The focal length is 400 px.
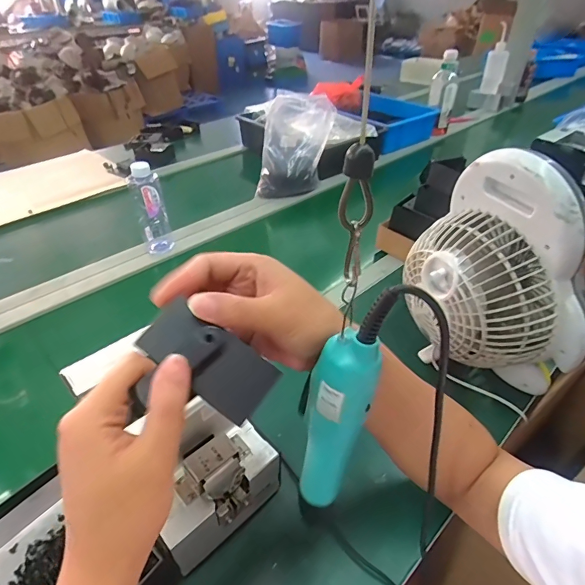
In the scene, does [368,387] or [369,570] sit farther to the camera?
[369,570]

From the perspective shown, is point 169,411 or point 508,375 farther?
point 508,375

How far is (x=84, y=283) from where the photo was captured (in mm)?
698

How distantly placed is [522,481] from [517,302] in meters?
0.18

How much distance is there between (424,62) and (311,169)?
1294 millimetres

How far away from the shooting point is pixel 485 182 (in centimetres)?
47.2

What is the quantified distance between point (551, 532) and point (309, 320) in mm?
234

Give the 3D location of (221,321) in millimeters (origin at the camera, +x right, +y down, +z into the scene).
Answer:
(-43, 17, 239)

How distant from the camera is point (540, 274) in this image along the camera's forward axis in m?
0.43

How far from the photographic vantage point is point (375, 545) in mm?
393

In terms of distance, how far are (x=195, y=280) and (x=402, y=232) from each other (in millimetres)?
584

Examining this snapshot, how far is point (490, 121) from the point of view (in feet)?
4.44

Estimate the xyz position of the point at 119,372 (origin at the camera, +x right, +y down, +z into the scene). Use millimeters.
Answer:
(-94, 44, 218)

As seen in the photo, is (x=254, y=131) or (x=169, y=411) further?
(x=254, y=131)

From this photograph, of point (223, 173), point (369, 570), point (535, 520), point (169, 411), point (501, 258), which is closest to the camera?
point (169, 411)

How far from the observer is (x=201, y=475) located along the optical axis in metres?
0.35

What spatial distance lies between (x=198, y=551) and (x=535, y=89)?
8.237 feet

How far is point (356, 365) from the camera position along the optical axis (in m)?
0.24

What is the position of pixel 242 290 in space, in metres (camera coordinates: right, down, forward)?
(-0.035, -0.001, 0.279)

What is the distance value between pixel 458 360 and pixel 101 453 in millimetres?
448

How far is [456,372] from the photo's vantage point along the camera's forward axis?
561 mm

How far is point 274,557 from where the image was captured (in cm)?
38.9

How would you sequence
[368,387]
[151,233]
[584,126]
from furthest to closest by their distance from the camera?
[584,126]
[151,233]
[368,387]
